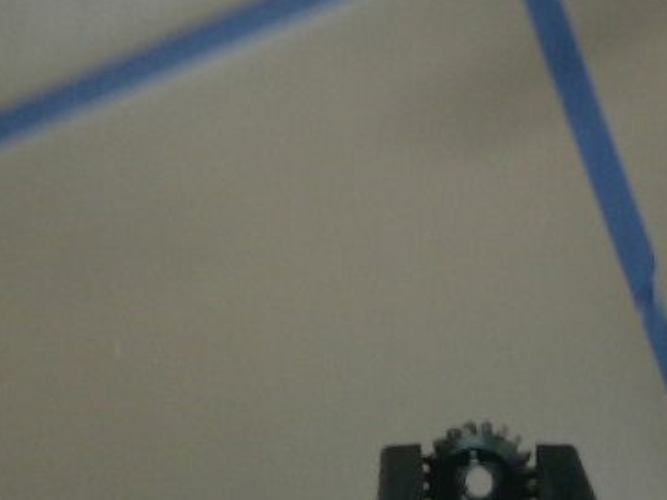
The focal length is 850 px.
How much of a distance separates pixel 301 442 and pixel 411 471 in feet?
0.41

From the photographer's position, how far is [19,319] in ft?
0.93

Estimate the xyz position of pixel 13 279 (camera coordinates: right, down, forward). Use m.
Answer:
(-0.101, 0.009, 0.283)

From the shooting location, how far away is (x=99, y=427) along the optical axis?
282 millimetres

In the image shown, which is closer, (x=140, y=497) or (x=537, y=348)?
(x=537, y=348)

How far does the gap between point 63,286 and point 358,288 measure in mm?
95

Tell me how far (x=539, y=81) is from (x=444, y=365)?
0.09 metres

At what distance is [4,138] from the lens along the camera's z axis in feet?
0.91

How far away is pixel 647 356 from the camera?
0.24m

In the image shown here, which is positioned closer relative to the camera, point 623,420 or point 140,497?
point 623,420

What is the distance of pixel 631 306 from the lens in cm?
23.8

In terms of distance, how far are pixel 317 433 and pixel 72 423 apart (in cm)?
8.0

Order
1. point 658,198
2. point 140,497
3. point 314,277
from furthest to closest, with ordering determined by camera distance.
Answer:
point 140,497, point 314,277, point 658,198

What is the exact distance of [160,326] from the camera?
0.897 ft

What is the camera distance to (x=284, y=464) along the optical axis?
269 mm

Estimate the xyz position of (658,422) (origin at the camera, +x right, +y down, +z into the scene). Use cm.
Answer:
(9.3, 4.9, 24.0)

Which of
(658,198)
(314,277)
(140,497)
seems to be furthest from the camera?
(140,497)

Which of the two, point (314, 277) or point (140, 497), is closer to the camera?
point (314, 277)

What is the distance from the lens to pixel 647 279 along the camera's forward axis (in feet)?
0.77

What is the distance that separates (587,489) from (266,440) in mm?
149

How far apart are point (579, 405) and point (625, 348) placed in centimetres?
2.1

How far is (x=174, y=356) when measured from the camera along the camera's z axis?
0.27 meters

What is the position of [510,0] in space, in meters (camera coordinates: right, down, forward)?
(0.050, -0.071, 0.236)
